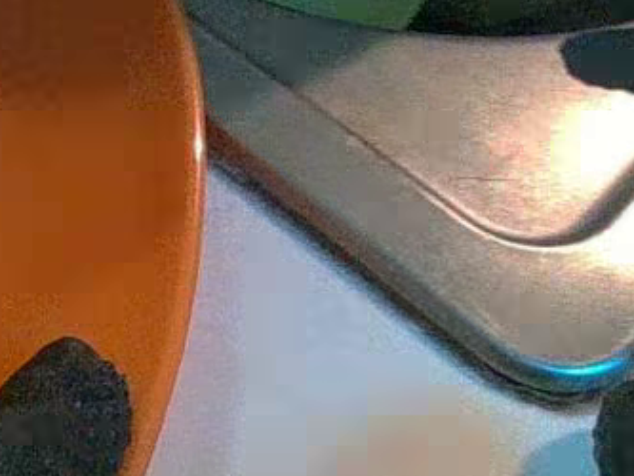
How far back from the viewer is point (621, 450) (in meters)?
0.095

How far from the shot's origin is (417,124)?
15.7 cm

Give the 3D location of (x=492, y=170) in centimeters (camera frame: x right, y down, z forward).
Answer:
(3.3, -1.2, 15.2)

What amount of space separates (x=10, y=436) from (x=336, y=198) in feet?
0.269

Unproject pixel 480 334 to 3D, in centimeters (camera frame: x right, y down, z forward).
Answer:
(2.7, 1.6, 13.0)

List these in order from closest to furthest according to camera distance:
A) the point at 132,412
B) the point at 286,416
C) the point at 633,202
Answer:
the point at 132,412 → the point at 286,416 → the point at 633,202

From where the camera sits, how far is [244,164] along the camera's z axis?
14.5cm

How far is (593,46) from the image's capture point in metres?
0.178

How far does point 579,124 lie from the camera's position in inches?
6.39

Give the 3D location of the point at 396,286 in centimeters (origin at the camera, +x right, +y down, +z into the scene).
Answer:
(1.4, 0.9, 13.5)

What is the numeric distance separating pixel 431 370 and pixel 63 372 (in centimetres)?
6.3

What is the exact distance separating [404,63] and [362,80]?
0.45 inches

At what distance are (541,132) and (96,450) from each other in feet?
0.366

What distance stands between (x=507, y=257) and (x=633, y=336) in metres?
0.025

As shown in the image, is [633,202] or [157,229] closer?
[157,229]

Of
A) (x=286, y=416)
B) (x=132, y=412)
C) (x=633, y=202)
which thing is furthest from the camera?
(x=633, y=202)

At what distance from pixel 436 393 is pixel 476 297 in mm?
19

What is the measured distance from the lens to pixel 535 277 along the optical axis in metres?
0.138

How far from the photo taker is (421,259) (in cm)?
13.6

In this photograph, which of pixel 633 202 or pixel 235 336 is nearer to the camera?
pixel 235 336

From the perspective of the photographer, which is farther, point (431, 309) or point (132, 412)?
point (431, 309)

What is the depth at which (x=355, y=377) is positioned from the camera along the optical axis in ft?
0.409

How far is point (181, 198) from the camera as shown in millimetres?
119
